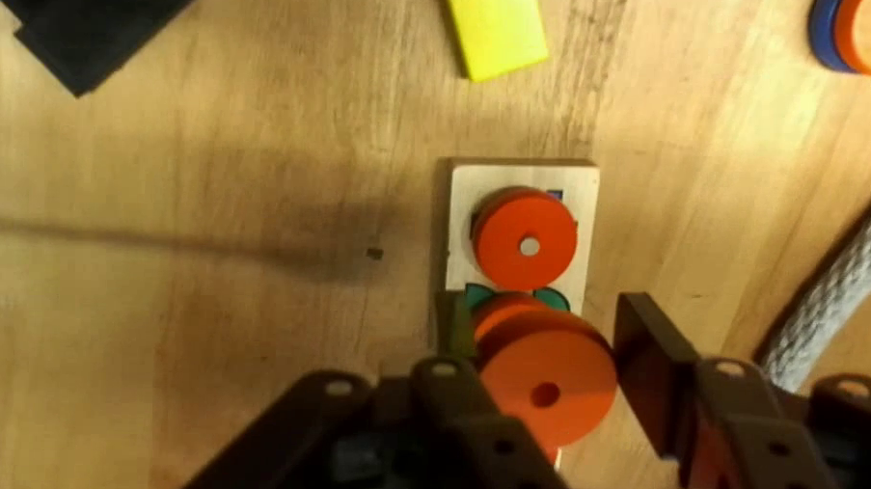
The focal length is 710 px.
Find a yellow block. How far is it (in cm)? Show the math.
Pixel: (496, 19)
Endpoints: (455, 33), (540, 8)
Size in the image = sqrt((540 - 455)^2 + (33 - 8)^2) = 89 px
Real size ≈ 2.9 cm
Depth = focal length * real size / size in the image = 710 * 2.9 / 89 = 23.1 cm
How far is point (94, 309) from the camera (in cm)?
26.9
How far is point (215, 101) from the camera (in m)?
0.24
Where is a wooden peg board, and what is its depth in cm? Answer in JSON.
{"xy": [464, 184], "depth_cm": 24.6}
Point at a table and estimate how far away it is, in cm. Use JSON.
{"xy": [182, 433], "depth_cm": 29.3}
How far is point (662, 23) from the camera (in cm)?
24.2
